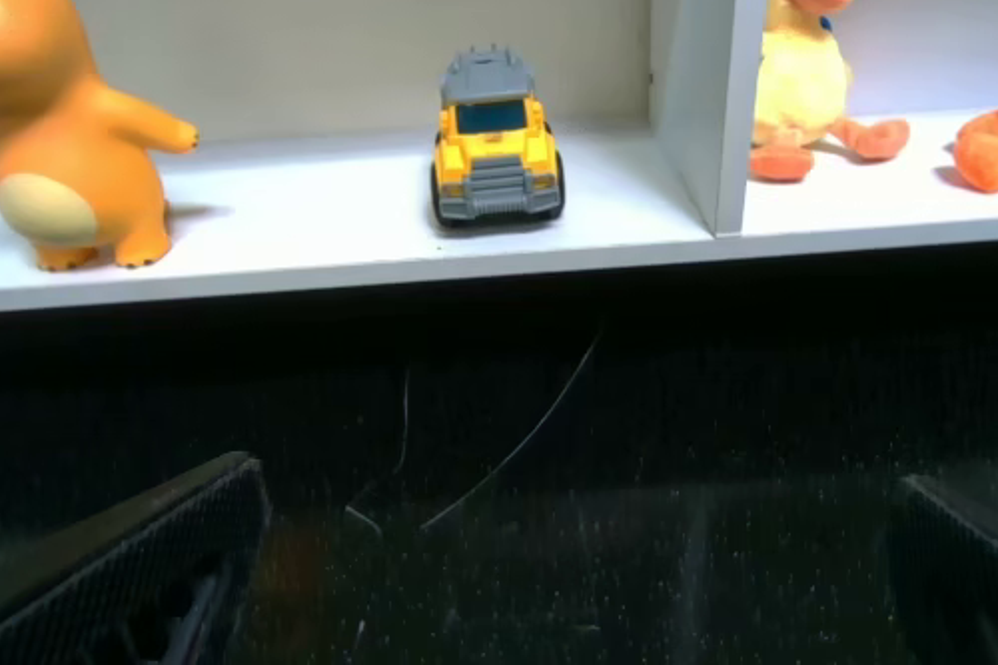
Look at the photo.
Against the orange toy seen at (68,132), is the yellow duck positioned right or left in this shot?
Right

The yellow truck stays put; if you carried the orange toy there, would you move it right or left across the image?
Right

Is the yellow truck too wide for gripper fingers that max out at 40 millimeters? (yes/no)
Yes

